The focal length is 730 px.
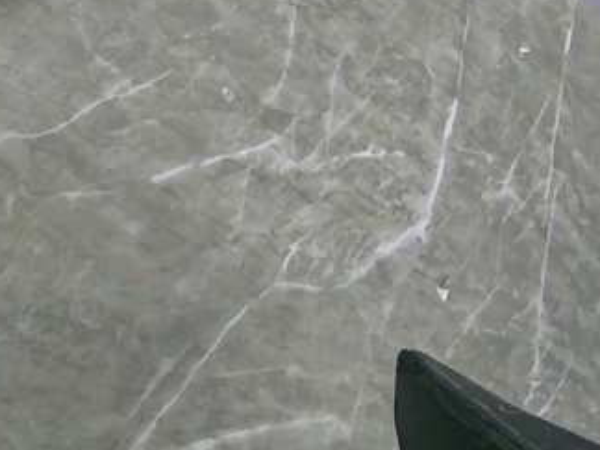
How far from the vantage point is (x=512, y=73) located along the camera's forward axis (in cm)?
52.3

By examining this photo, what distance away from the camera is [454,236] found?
0.46 m

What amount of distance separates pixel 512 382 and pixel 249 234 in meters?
0.21

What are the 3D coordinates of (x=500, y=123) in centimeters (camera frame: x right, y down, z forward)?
(13.2, -6.7, 50.6)

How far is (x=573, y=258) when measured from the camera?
0.53 meters

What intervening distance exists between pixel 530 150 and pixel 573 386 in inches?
6.35

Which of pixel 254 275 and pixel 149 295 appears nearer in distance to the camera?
pixel 149 295

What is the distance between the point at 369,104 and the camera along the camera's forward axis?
0.44 meters

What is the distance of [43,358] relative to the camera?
29.5 centimetres

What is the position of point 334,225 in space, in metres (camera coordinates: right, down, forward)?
(0.018, 0.001, 0.404)

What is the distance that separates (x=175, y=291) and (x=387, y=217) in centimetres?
14.6

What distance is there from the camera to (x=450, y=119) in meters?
0.48

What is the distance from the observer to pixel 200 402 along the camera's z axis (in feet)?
1.10

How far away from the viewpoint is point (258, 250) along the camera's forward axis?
0.37m

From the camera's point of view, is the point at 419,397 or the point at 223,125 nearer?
the point at 419,397

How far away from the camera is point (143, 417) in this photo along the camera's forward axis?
12.48 inches

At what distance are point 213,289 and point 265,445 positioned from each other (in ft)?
0.27

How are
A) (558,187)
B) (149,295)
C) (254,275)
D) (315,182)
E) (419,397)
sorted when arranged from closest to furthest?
1. (419,397)
2. (149,295)
3. (254,275)
4. (315,182)
5. (558,187)

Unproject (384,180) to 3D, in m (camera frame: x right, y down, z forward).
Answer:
(0.048, -0.025, 0.433)

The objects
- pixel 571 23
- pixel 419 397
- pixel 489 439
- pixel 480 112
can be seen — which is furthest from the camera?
pixel 571 23

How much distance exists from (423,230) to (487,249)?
0.06m

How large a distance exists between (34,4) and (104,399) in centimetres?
18.0
